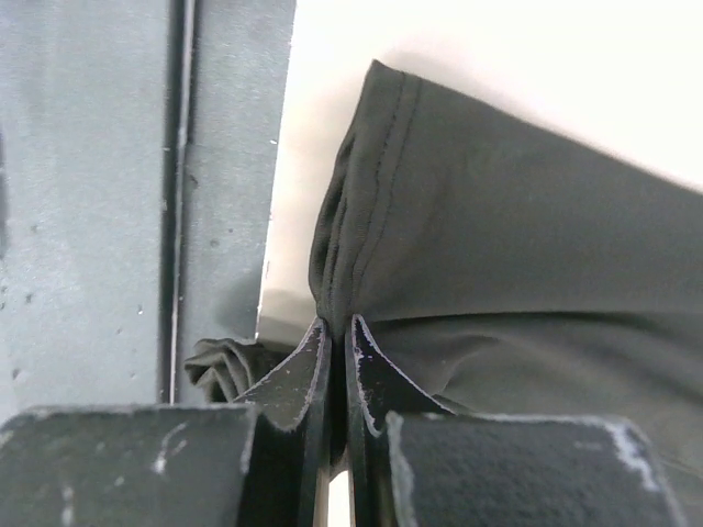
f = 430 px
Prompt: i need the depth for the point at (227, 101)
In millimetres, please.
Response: Around 168 mm.

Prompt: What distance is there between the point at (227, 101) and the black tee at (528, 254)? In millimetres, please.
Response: My estimate is 136 mm.

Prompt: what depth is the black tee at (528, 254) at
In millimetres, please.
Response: 177 mm.

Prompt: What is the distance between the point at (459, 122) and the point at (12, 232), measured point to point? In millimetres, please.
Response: About 177 mm, straight-line.

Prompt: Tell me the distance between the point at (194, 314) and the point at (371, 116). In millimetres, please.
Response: Just about 121 mm.

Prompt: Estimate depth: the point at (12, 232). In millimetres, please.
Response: Around 165 mm.

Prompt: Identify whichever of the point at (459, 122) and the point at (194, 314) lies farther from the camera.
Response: It would be the point at (194, 314).

